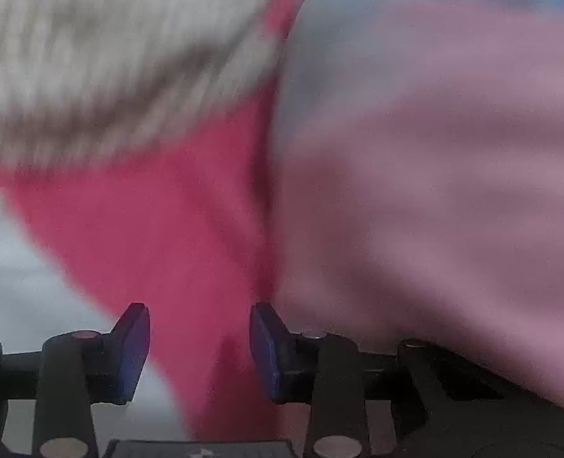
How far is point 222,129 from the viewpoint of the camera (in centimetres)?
25.0

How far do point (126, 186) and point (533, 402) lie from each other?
18.6 cm

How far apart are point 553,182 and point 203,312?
14.4 cm

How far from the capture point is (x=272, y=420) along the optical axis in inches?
7.06

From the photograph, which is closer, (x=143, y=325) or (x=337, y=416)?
(x=337, y=416)

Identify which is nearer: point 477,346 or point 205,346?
point 477,346

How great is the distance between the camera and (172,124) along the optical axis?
0.741 feet

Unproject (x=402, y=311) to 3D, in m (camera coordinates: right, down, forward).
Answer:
(0.032, 0.022, 0.121)

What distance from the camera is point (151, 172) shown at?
0.720ft

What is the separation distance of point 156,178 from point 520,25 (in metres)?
0.171

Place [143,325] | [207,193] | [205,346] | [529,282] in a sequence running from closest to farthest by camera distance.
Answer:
[529,282] → [143,325] → [205,346] → [207,193]

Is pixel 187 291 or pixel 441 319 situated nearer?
pixel 441 319

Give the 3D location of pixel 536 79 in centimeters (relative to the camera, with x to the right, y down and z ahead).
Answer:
(7.2, -3.9, 11.2)

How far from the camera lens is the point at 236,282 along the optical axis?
0.211 metres

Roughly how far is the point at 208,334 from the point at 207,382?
2.1 centimetres

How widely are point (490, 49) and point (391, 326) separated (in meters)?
0.087

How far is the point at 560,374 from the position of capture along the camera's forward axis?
7.9 centimetres

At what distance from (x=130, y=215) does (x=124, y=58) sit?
0.071 meters

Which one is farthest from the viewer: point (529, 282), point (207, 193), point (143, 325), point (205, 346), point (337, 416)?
point (207, 193)

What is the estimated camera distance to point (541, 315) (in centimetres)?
8.8

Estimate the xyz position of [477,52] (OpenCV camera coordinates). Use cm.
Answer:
(6.2, -5.3, 13.0)

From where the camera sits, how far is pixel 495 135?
0.116 metres

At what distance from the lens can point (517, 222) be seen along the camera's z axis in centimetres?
10.3
